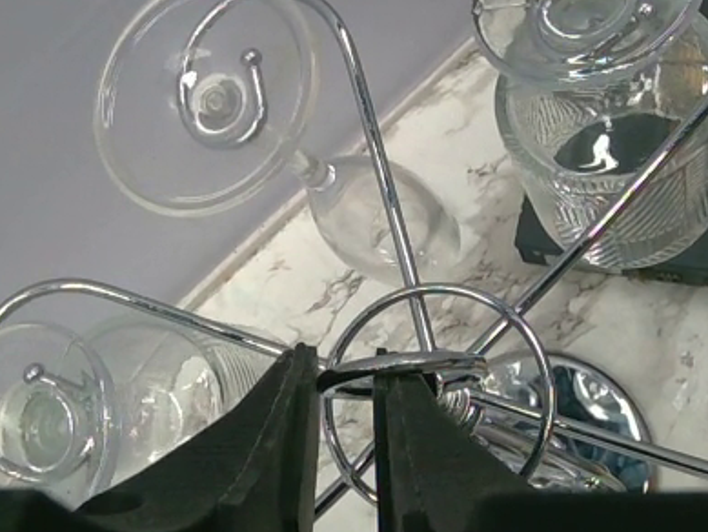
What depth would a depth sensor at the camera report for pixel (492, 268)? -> about 51 centimetres
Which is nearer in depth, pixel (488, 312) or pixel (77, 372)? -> pixel (77, 372)
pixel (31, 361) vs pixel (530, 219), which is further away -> pixel (530, 219)
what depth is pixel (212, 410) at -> about 18 centimetres
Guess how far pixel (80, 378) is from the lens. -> about 18 centimetres
